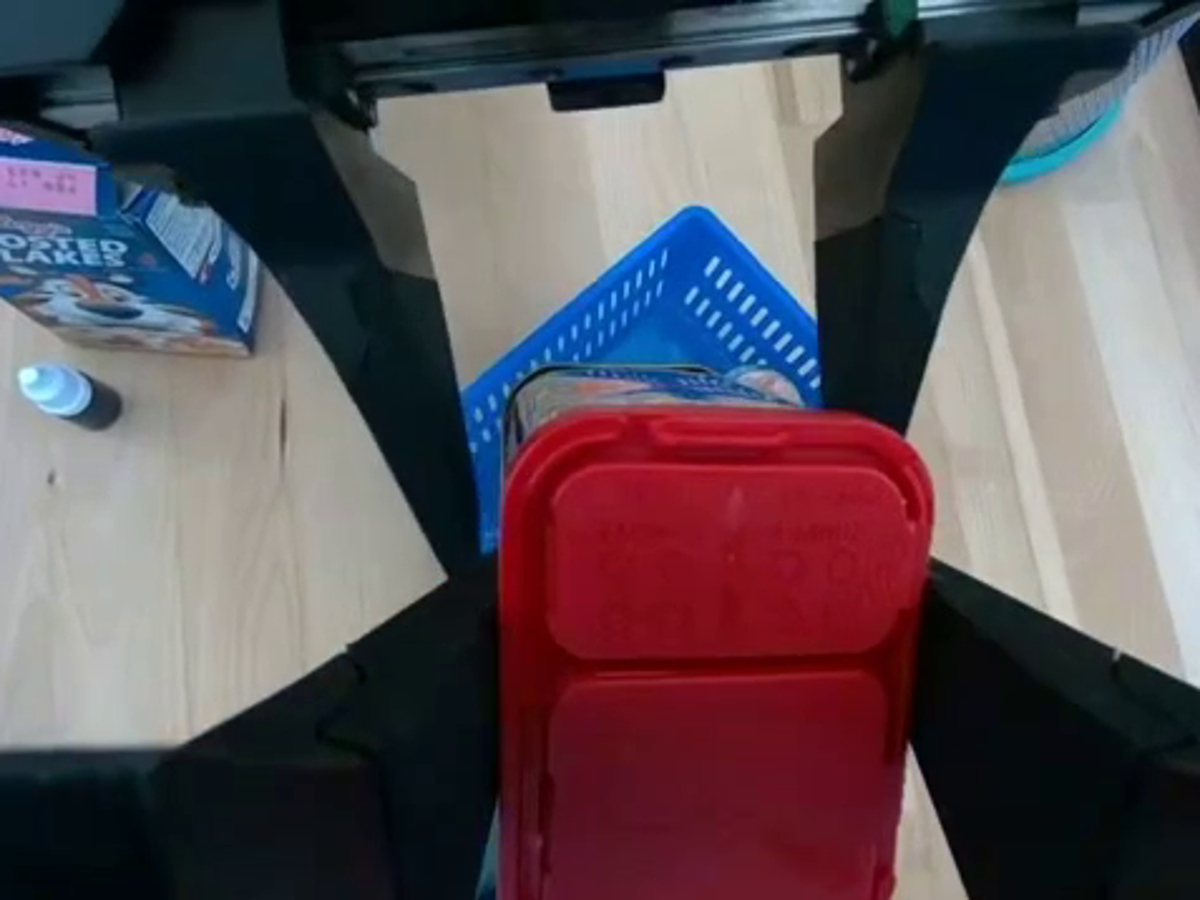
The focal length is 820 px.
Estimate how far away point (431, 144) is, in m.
0.37
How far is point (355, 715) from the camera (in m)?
0.06
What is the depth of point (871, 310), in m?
0.12
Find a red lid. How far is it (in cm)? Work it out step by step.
Location: (718, 529)
Edge pixels: (501, 656), (911, 656)
Size in the image = 911 - 501 = 410 px
Actual size ≈ 4.5 cm
Depth = focal length × actual size / size in the image = 820 × 4.5 / 410 = 9.0 cm
